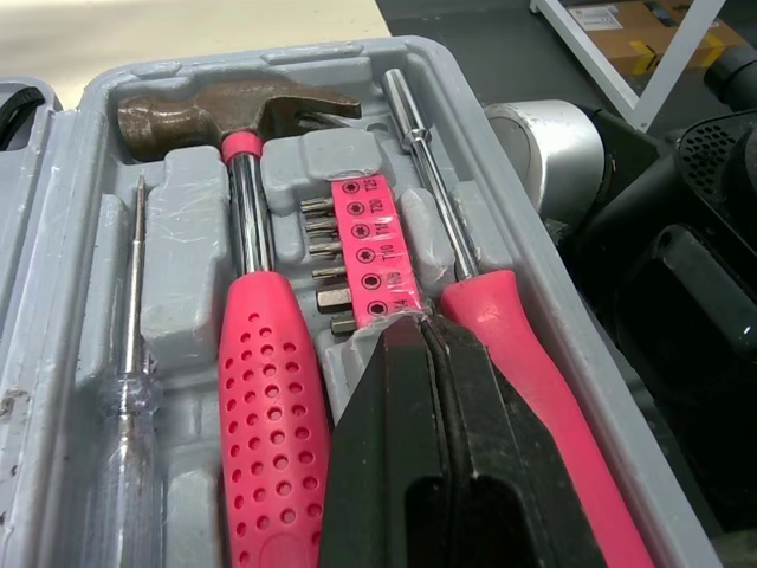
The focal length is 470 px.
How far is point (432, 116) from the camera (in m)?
0.15
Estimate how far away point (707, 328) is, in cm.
17.1
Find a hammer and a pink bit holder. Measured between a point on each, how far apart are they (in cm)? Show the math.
Hammer: pixel (226, 113), depth: about 13.6 cm
Pink bit holder: pixel (370, 243), depth: about 11.3 cm
Offset in the image plane: about 5.9 cm
Depth offset = 13.6 - 11.3 = 2.3 cm
Distance = sqrt(offset in the image plane^2 + depth offset^2) = sqrt(5.9^2 + 2.3^2) = 6.3 cm
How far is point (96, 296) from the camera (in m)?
0.10
